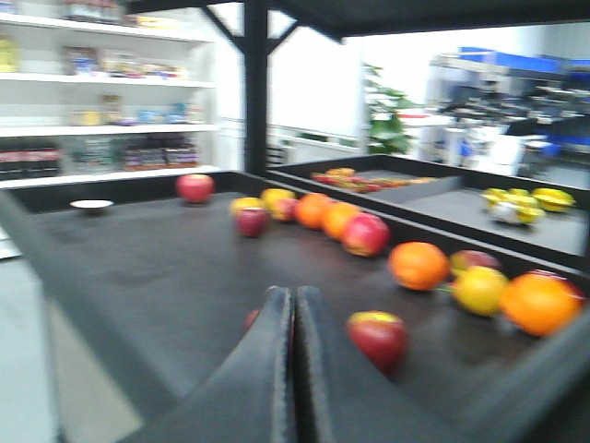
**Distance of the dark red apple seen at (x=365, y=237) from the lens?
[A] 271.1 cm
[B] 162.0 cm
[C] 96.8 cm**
C

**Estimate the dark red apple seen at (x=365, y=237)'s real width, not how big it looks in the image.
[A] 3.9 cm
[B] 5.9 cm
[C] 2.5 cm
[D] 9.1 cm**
D

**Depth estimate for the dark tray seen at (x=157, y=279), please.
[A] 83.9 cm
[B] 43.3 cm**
A

